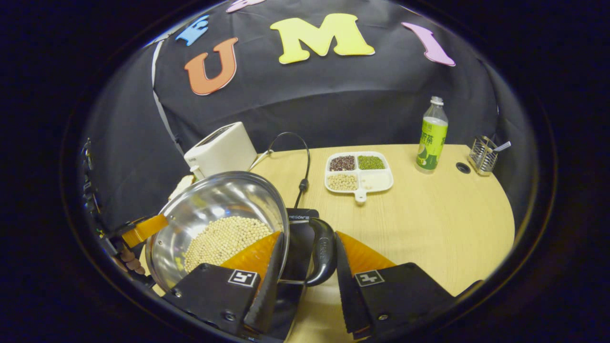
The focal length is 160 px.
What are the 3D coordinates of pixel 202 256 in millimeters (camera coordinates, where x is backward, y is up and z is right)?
(-172, -149, -167)

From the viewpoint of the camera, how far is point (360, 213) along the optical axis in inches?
11.11

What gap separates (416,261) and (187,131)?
1080 millimetres

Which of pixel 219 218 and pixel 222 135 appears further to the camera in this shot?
pixel 222 135

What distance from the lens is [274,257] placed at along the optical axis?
96mm

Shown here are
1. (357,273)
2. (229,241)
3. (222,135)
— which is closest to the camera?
(357,273)

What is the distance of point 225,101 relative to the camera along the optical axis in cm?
53.7

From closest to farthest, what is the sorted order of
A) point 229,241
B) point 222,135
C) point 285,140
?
point 229,241 → point 222,135 → point 285,140

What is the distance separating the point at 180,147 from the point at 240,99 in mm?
578

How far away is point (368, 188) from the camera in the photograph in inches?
12.44

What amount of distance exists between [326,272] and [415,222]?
236 mm

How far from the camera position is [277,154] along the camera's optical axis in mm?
556

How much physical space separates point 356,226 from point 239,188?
22.1 centimetres

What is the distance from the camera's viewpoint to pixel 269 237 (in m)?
0.13

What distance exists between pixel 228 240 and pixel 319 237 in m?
0.16

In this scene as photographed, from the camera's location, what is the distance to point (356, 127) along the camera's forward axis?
1.833 feet

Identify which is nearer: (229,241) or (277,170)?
(229,241)

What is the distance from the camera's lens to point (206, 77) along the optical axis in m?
0.44

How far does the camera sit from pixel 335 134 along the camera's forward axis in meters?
0.59

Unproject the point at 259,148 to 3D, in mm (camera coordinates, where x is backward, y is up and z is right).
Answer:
(-685, 138, -214)

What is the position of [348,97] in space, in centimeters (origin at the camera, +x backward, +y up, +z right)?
(-48.2, 32.2, 15.4)

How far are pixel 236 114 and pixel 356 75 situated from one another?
20.54 inches

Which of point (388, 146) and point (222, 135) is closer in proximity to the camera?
point (222, 135)
